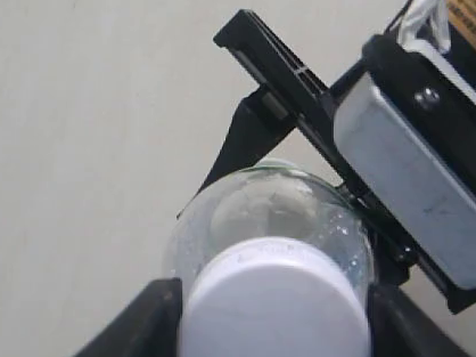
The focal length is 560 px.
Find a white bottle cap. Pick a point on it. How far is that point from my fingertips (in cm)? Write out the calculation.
Where the fingertips would meet: at (281, 324), depth ~ 12.0 cm
White bottle cap: at (277, 342), depth ~ 9.7 cm
Ahead = object depth - fingertip depth = 9.7 - 12.0 = -2.3 cm
Right of the fingertips ~ -0.1 cm
Down from the fingertips ~ -0.3 cm
Straight-line distance = sqrt(ahead**2 + right**2 + down**2) = sqrt((-2.3)**2 + (-0.1)**2 + (-0.3)**2) = 2.3 cm
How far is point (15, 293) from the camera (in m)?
0.365
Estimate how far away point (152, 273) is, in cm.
35.2
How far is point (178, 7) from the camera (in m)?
0.387
